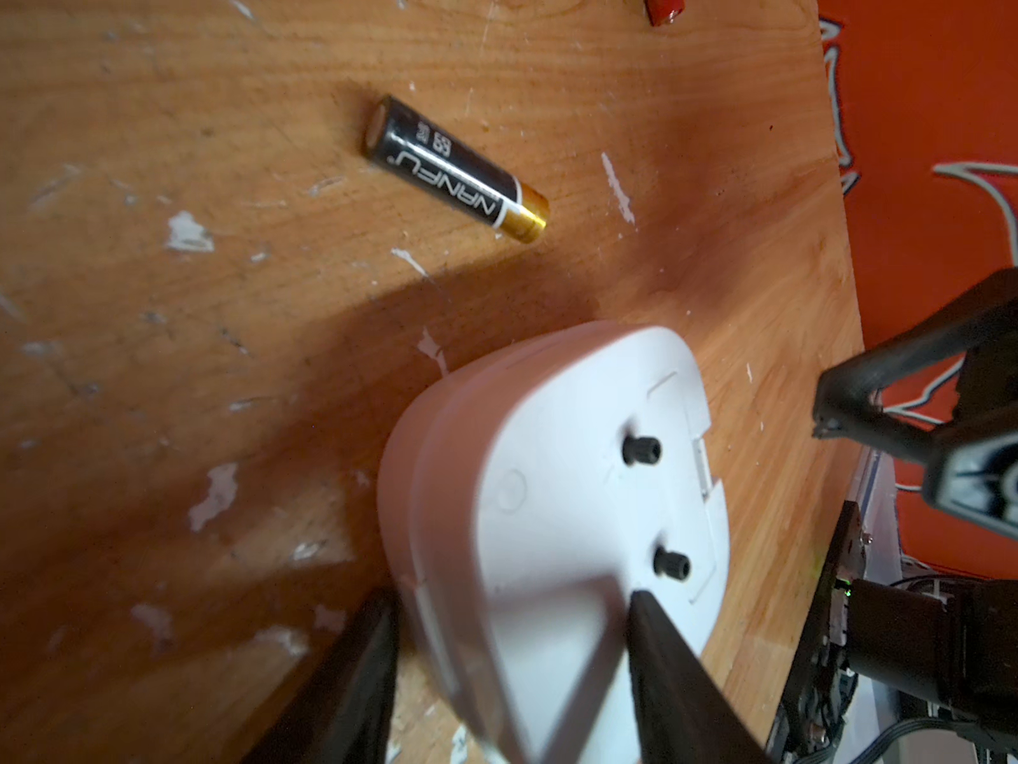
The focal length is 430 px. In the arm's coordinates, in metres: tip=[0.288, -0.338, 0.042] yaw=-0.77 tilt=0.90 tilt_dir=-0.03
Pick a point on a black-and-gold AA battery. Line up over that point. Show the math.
Black-and-gold AA battery: at (415, 149)
Going straight down, the gripper lands at: (523, 611)
Error right in the picture ≈ -0.024 m
Error up in the picture ≈ 0.095 m
Picture right, in the arm's axes = (cos(yaw), sin(yaw)) = (cos(-0.77), sin(-0.77)) = (0.718, -0.696)
Picture up, in the arm's axes = (-sin(yaw), cos(yaw)) = (0.696, 0.718)
Move = error right × picture right + error up × picture up = -0.024 × (0.718, -0.696) + 0.095 × (0.696, 0.718) = (0.049, 0.085) m
Goal = tip + move = (0.288, -0.338) + (0.049, 0.085) = (0.337, -0.253) m
Length of the move = √(0.049² + 0.085²) = 0.098 m
Lined up to begin with (within 0.02 m)? 0.098 ≥ 0.02, so no
